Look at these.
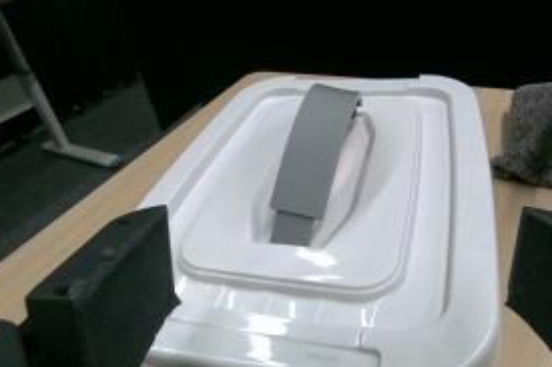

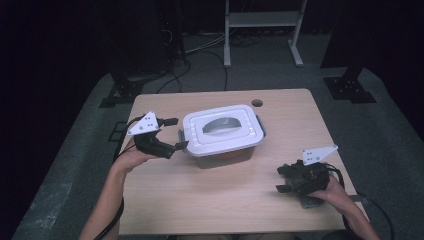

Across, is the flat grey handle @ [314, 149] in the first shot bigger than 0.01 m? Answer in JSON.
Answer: {"answer": true}
